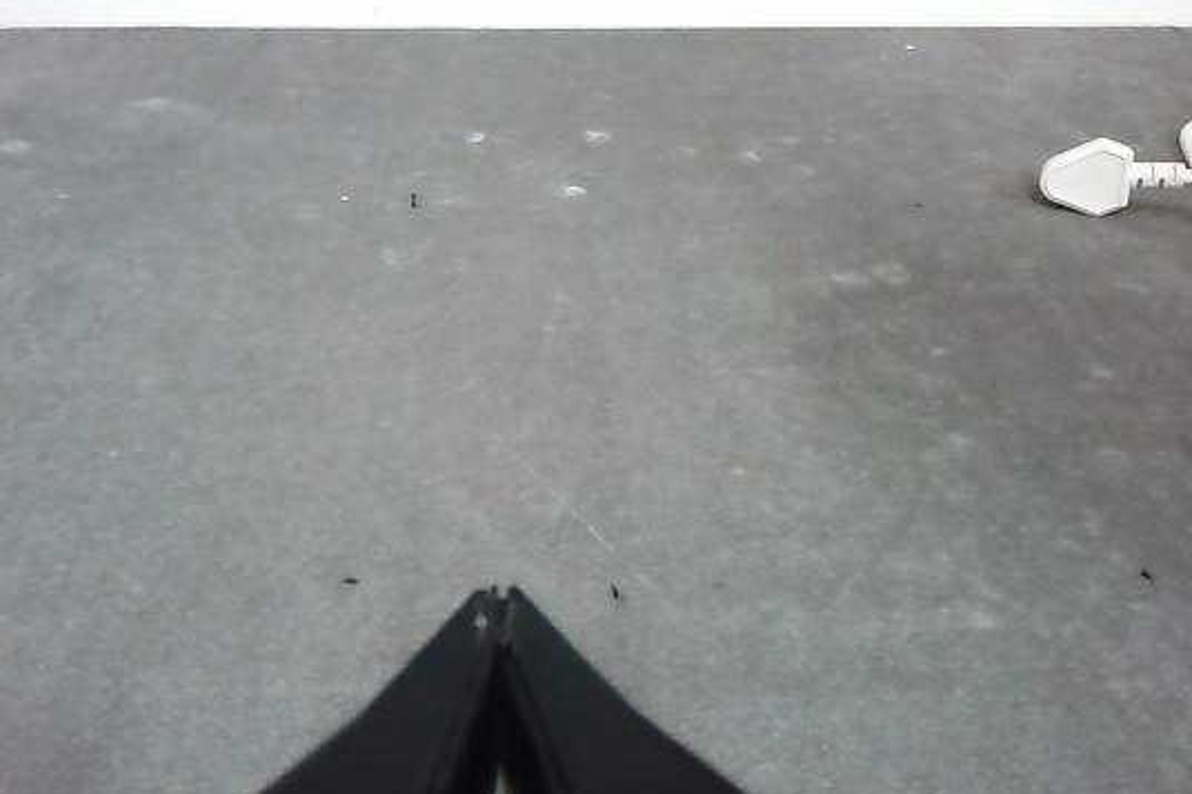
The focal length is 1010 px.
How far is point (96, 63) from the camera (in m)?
0.619
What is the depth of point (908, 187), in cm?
48.2
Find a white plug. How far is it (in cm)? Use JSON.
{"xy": [1099, 174], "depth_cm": 45.6}
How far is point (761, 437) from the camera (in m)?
0.326
